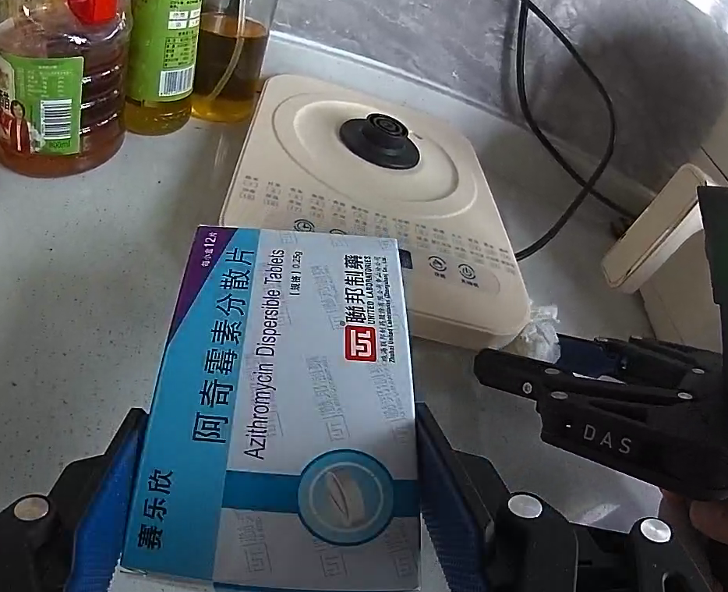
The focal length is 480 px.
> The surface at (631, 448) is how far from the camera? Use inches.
The camera is 5.5 in from the surface at (631, 448).
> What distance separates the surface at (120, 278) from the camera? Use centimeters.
Looks like 20.2 cm.
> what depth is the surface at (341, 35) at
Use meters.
The camera is 0.345 m from the surface at (341, 35).
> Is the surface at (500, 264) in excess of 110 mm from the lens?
yes
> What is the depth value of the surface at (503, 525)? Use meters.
That's 0.076 m.
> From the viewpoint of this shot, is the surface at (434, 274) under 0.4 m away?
yes
